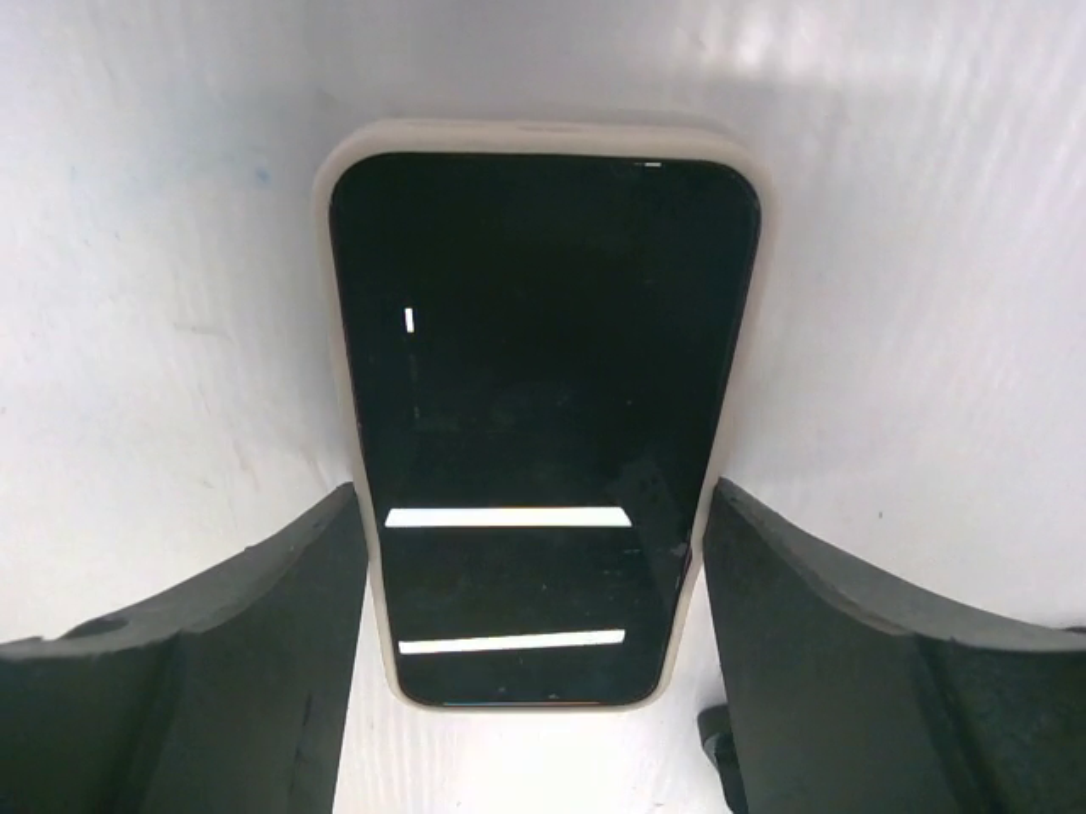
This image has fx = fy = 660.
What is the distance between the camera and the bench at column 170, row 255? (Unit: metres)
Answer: 0.127 m
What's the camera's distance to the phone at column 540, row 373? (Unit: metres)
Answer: 0.117 m
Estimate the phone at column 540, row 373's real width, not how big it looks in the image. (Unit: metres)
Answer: 0.069 m
